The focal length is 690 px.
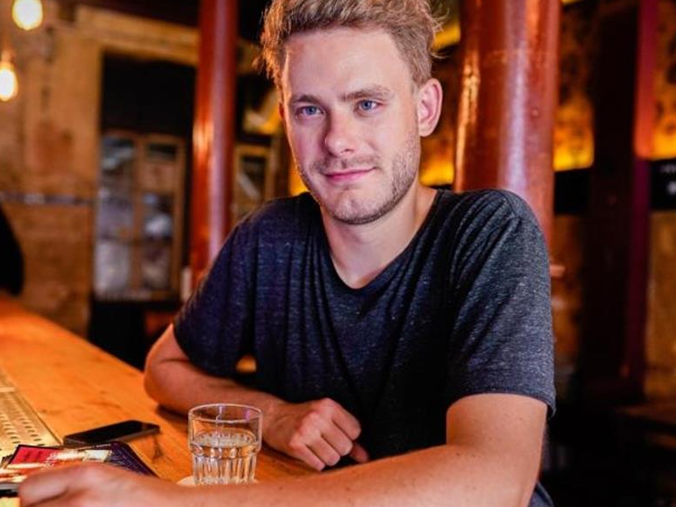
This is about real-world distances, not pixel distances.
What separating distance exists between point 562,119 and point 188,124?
4.33 meters

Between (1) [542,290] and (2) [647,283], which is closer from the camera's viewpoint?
(1) [542,290]

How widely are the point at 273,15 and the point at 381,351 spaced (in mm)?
712

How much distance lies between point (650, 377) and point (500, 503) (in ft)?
13.4

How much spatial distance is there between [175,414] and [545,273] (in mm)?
857

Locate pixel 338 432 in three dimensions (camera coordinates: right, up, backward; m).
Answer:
(0.00, -0.31, -1.18)

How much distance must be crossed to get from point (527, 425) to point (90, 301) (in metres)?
6.71

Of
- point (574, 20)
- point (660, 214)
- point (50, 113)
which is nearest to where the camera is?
point (660, 214)

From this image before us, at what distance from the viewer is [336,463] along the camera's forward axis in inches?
47.1

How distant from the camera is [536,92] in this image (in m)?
1.88

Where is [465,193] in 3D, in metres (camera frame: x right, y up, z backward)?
(0.26, 0.12, -1.40)

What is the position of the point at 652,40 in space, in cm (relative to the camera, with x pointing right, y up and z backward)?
(202, 136, -442)

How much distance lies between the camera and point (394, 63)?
1319 millimetres

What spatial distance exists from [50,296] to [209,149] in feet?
10.4

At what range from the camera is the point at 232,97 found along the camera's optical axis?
15.2 feet

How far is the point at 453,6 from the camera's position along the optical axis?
5145 mm

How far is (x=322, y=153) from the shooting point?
1332 millimetres

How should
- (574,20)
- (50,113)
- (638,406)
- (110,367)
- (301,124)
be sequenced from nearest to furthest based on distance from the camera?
(301,124)
(110,367)
(638,406)
(574,20)
(50,113)

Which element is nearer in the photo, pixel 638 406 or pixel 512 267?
pixel 512 267

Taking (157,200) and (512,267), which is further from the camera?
(157,200)

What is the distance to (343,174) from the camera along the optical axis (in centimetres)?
132

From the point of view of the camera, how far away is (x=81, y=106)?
700 cm

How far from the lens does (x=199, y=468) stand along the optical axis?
104 cm
